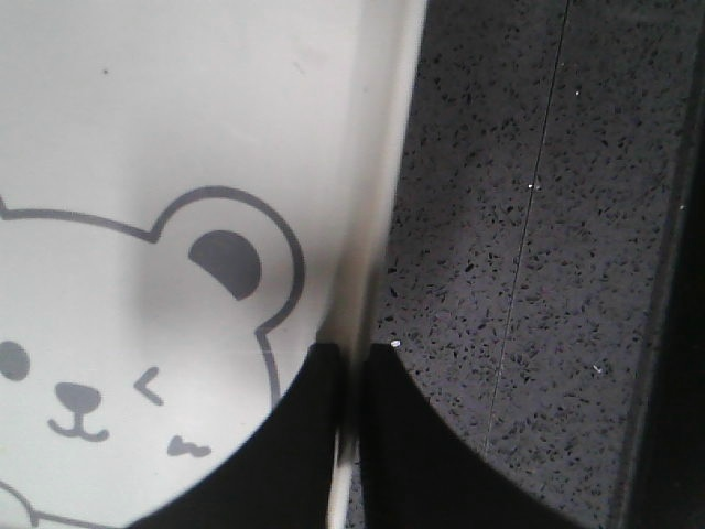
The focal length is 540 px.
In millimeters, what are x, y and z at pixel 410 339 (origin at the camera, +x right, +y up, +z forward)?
(25, -40, 231)

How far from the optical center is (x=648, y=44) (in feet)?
0.728

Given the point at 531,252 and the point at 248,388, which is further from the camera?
the point at 531,252

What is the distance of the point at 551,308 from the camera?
226 mm

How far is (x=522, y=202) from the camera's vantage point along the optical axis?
22.6 centimetres

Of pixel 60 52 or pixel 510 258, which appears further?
pixel 510 258

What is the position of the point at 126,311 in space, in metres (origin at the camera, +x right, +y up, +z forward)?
(-0.053, -0.015, 0.128)

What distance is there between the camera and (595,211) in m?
0.224

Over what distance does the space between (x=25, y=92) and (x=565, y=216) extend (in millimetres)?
191

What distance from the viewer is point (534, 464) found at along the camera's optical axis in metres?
0.227

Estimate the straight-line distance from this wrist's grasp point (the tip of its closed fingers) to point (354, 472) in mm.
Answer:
112

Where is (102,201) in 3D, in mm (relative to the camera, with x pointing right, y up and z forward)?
(-55, 10, 122)

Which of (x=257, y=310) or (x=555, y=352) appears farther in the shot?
(x=555, y=352)

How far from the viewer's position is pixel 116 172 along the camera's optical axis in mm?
121

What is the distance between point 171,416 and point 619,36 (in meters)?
0.217

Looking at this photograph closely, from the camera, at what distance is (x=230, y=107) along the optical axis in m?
0.118

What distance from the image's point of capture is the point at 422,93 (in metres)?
0.230

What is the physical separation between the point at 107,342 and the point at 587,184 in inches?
7.34

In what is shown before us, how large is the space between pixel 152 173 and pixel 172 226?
1.2 cm

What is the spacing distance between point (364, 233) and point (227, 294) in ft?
0.112

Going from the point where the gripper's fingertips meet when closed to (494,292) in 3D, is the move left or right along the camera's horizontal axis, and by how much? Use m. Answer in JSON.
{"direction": "right", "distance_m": 0.059}

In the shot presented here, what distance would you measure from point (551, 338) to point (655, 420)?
5.1 centimetres

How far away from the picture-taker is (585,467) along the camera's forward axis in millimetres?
225

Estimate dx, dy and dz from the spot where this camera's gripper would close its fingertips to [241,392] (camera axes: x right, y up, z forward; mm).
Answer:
(-26, -5, 9)

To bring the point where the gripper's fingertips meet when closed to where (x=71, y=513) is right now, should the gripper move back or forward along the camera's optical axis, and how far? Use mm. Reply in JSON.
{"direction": "forward", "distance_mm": 24}
